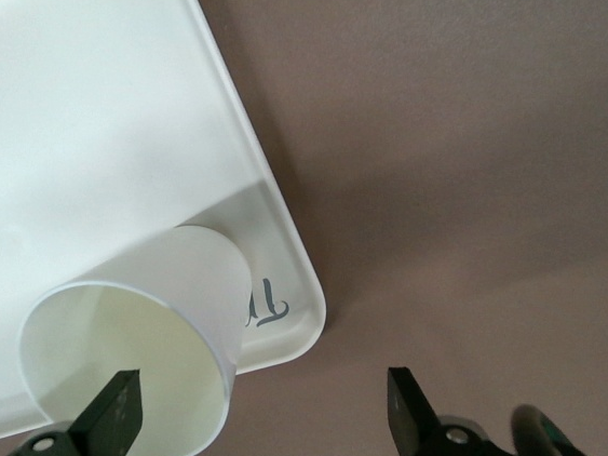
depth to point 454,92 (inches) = 7.0
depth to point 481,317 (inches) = 8.4
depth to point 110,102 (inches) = 7.5
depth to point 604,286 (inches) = 7.9
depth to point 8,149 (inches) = 8.0
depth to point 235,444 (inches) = 10.1
